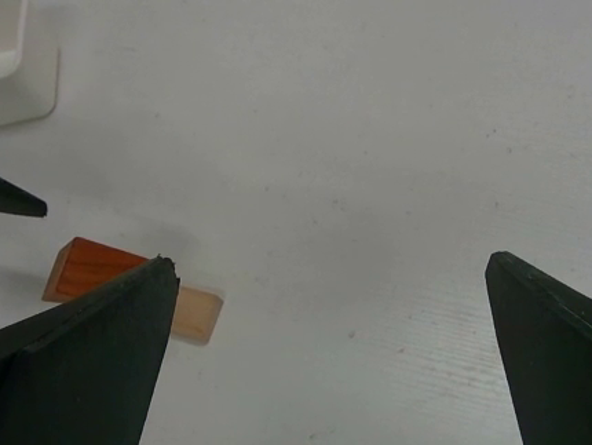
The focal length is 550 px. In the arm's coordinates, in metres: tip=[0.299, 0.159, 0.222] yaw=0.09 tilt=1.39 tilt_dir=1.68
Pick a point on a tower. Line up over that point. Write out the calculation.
Tower: at (92, 269)
Going straight down, the gripper lands at: (383, 393)
Error right in the image: about -0.139 m
Error up in the image: about 0.049 m
Image right, in the arm's axes = (cos(yaw), sin(yaw)) = (cos(0.09), sin(0.09)) = (0.996, 0.090)
Image up, in the arm's axes = (-sin(yaw), cos(yaw)) = (-0.090, 0.996)
Move = error right * image right + error up * image up = -0.139 * (0.996, 0.090) + 0.049 * (-0.090, 0.996) = (-0.143, 0.036) m
New position = tip + move = (0.299, 0.159) + (-0.143, 0.036) = (0.156, 0.195) m
Distance to move = sqrt((-0.143)^2 + 0.036^2) = 0.147 m
Lined up to begin with (within 0.02 m)? 0.147 >= 0.02, so no
